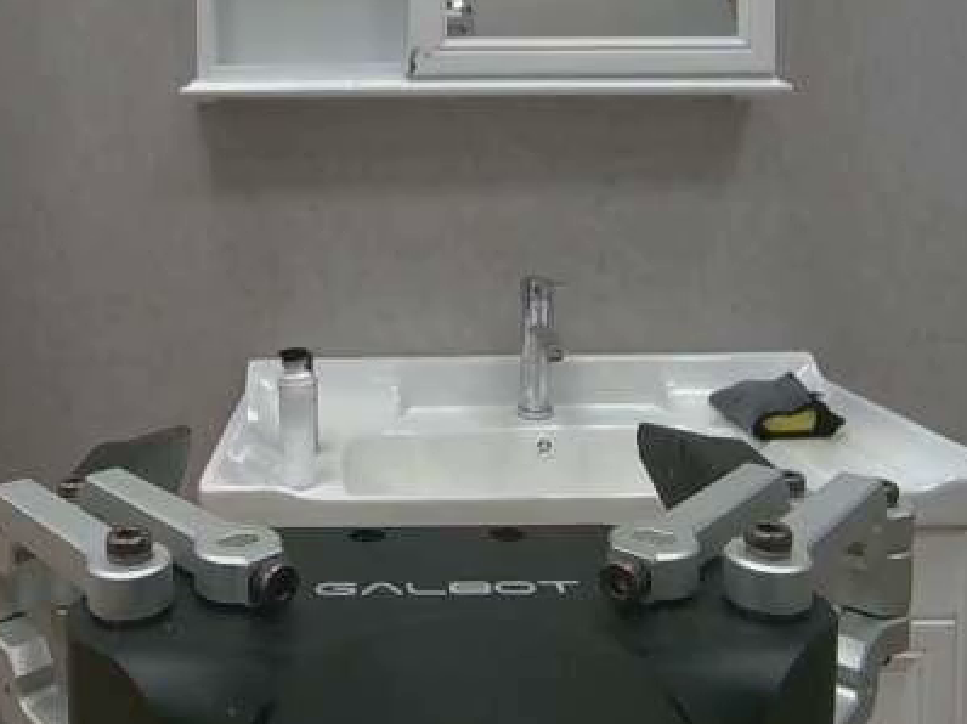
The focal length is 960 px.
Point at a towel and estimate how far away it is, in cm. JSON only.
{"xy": [776, 406], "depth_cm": 118.6}
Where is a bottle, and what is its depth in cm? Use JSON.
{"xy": [297, 411], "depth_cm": 100.1}
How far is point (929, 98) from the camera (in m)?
1.351
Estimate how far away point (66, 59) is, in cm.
132.9
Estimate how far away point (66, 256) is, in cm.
134.7
